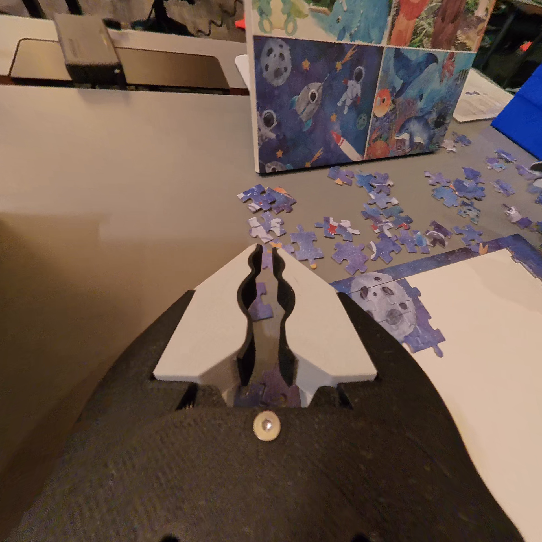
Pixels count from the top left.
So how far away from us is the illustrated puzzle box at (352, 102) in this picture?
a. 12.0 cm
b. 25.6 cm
b
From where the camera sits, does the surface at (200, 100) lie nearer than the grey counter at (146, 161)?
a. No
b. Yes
a
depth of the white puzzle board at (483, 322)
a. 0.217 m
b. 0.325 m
a
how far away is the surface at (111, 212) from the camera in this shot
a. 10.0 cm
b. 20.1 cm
b
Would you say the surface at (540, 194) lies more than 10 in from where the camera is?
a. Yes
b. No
a
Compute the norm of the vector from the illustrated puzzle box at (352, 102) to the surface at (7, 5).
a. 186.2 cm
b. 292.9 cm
b
